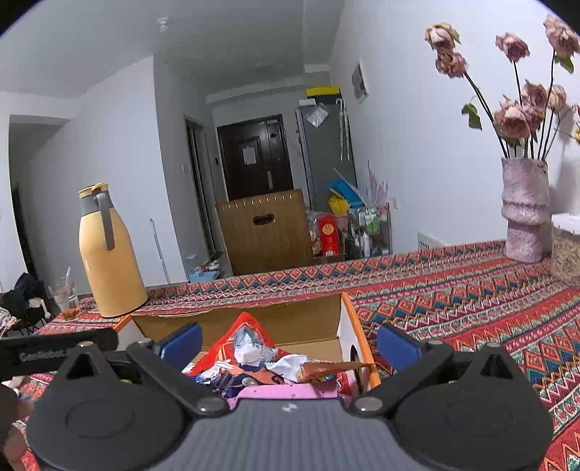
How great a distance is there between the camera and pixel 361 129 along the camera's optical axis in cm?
222.0

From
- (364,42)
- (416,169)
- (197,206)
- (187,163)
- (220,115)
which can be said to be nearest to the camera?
(416,169)

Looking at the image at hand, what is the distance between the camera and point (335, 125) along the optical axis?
2.73 m

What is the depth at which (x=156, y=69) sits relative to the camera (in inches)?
85.45

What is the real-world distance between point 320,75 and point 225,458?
4050 millimetres

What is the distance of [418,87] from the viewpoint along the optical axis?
1.01 m

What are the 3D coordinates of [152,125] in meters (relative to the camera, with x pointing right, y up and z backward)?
(-1.454, 1.427, -2.301)

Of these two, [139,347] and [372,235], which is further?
[372,235]

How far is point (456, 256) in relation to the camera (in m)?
0.56

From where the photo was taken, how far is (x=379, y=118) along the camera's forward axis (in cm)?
169.5

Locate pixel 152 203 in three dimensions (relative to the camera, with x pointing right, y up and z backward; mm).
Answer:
(-1478, 625, -2557)

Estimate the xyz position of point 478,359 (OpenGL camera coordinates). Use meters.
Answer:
(0.060, -0.031, -0.067)

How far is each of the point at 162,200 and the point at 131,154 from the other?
0.67 m

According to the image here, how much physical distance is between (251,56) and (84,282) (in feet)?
12.28

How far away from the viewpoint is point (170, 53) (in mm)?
2184

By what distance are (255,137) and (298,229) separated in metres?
3.92

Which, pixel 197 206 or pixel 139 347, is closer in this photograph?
pixel 139 347

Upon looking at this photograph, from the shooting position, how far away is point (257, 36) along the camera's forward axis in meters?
2.27

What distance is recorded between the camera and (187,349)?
111mm

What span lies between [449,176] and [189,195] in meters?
2.95

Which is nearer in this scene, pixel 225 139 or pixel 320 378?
pixel 320 378

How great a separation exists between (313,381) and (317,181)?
9.533 feet

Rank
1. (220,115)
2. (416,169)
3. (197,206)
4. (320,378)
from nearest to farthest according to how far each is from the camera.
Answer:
(320,378) → (416,169) → (197,206) → (220,115)
